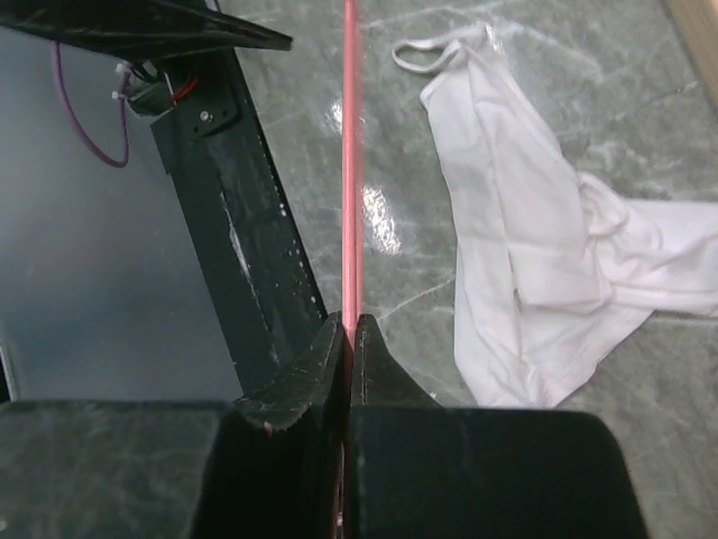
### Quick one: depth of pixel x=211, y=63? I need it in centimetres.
48.2 centimetres

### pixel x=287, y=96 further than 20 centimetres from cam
yep

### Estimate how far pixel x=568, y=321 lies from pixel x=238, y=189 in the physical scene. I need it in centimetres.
35.3 centimetres

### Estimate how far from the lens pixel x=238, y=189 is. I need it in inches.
18.8 inches

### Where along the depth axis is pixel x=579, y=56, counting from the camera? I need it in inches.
14.8 inches

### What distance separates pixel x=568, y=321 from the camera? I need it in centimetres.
37.4 centimetres

